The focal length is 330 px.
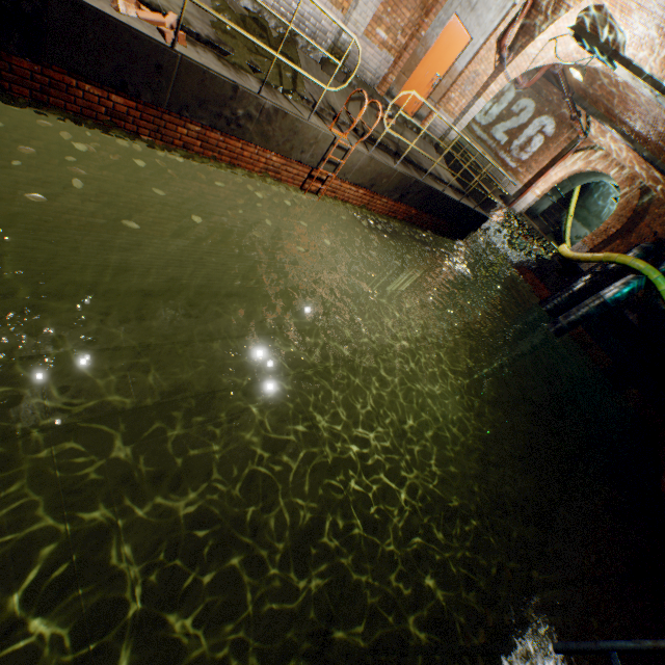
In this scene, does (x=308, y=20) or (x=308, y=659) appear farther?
(x=308, y=20)

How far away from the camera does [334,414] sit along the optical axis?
9.45 metres

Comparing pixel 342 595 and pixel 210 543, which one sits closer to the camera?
pixel 210 543

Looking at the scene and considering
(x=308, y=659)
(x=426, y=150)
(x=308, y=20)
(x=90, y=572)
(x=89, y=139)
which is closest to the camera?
(x=89, y=139)

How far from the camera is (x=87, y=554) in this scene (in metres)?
4.82

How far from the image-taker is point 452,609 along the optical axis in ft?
24.1

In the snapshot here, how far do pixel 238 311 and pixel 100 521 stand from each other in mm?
5049

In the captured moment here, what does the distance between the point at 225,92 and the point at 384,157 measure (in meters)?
4.15

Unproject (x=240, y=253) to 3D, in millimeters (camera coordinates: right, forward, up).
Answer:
(-2109, 7625, 1823)

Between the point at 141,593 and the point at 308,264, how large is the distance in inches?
299

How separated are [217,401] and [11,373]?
3432mm

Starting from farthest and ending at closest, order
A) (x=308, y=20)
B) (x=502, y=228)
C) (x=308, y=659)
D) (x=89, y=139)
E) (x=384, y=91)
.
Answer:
(x=502, y=228), (x=384, y=91), (x=308, y=20), (x=308, y=659), (x=89, y=139)

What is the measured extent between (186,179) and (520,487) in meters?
13.7

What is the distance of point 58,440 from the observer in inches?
212

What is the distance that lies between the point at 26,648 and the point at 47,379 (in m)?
3.60

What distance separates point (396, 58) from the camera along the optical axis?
25.8ft

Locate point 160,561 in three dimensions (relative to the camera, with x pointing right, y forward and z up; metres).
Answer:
(-2.77, 5.36, -3.70)

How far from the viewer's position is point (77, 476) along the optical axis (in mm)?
5258

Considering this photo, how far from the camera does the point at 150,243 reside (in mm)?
6227

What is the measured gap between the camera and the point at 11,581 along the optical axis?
432 cm

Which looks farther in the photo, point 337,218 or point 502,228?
point 502,228

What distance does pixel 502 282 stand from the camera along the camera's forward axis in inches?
655

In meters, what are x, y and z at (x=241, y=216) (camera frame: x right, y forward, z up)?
(-1.84, 6.73, 2.35)
